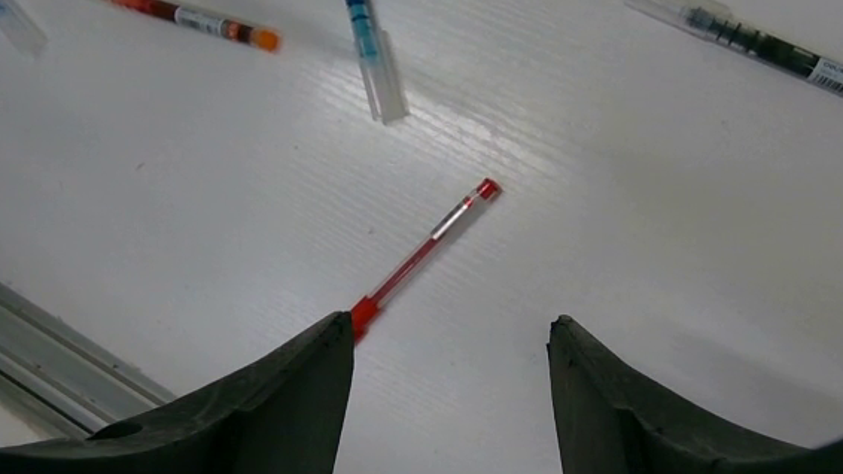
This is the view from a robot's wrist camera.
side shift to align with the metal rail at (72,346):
24 cm left
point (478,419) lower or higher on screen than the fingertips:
lower
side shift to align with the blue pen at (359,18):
5 cm left
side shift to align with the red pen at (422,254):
2 cm left
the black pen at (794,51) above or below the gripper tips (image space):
above
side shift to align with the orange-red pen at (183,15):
15 cm left
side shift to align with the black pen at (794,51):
14 cm right
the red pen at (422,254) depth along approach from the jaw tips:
10 cm
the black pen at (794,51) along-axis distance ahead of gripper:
13 cm
